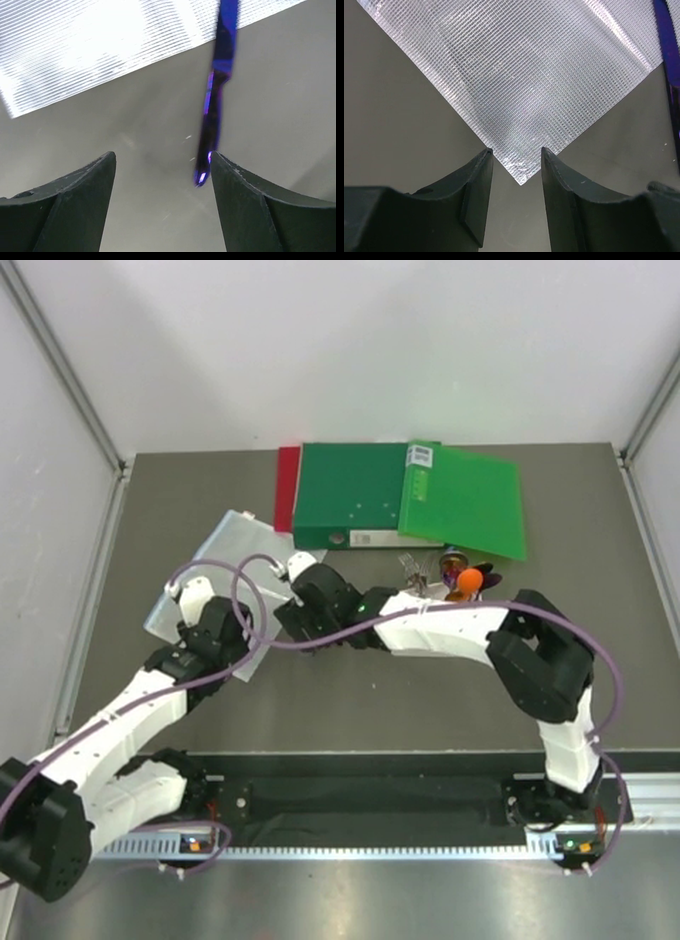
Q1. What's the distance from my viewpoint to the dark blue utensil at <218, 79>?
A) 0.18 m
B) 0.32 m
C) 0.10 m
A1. A

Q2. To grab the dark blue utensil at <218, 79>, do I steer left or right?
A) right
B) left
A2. A

